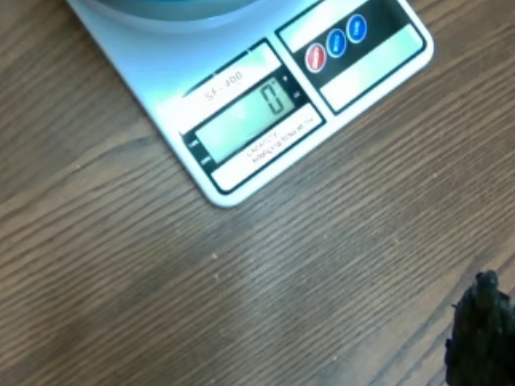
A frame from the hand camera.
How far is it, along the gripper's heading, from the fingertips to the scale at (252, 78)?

About 18.5 cm along the axis.

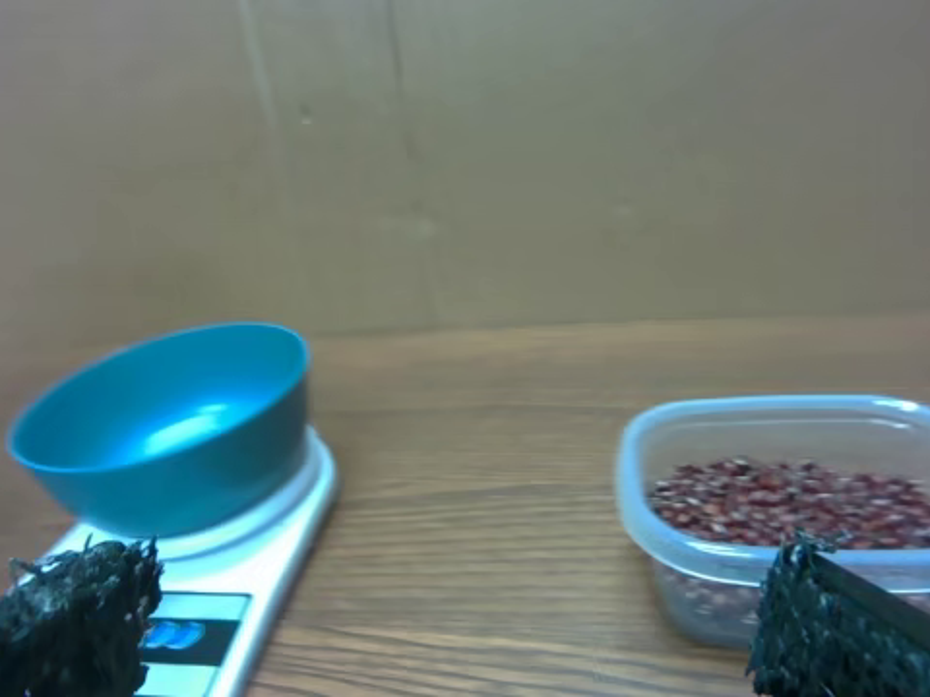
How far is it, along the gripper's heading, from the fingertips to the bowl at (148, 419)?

About 29.9 cm along the axis.

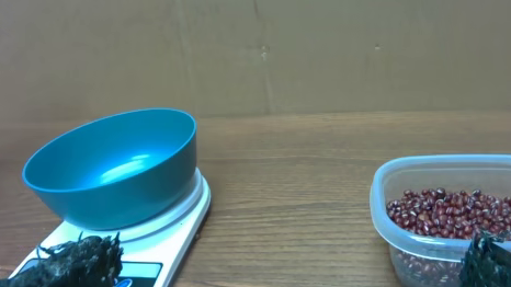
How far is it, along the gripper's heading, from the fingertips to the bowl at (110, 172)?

About 28.9 cm along the axis.

